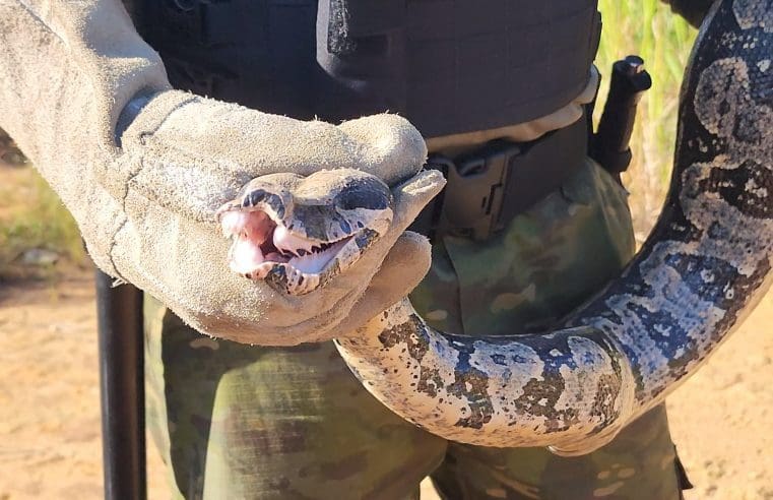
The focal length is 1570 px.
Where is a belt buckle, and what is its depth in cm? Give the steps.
Location: (475, 189)
Endpoints: (457, 230), (494, 143)
Apparent size = √((494 - 457)² + (230 - 143)²) = 95 px
Actual size ≈ 7.5 cm
Depth = focal length × actual size / apparent size = 1570 × 7.5 / 95 = 123.9 cm
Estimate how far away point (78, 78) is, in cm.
101.7
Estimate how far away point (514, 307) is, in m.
1.343
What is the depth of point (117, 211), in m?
1.006
